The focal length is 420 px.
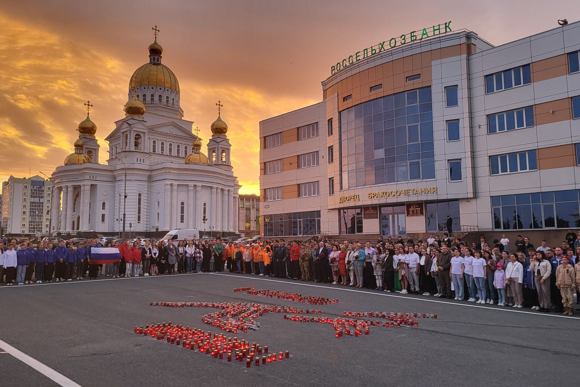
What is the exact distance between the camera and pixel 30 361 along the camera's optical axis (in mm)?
7098

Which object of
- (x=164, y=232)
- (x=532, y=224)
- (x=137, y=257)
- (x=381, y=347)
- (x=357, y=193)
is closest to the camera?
(x=381, y=347)

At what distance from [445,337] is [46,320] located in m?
9.90

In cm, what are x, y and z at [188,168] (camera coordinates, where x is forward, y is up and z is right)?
(7100, 422, -1723)

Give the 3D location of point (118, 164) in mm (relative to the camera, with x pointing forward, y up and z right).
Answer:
(76188, 5313, -31134)

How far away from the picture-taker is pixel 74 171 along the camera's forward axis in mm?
72500

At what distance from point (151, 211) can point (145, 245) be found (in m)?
48.8

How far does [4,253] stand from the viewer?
20.0m

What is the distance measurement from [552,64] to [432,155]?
1010cm

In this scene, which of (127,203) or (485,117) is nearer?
(485,117)

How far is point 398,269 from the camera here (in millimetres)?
17125

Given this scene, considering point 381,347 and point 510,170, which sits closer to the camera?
point 381,347

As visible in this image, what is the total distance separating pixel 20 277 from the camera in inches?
794

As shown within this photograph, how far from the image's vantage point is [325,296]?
51.8 feet

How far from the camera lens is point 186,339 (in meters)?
8.58

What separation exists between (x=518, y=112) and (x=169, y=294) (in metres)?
28.0

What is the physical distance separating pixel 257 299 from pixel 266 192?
37.6 m

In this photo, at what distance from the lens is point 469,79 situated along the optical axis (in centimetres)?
3344

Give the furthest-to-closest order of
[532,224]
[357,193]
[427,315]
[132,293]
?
[357,193]
[532,224]
[132,293]
[427,315]

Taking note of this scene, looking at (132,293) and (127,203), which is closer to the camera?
(132,293)

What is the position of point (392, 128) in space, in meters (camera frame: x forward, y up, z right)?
(35.94, 5.57, 8.76)

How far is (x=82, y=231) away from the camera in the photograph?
68438 millimetres

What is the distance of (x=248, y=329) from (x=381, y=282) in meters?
9.37
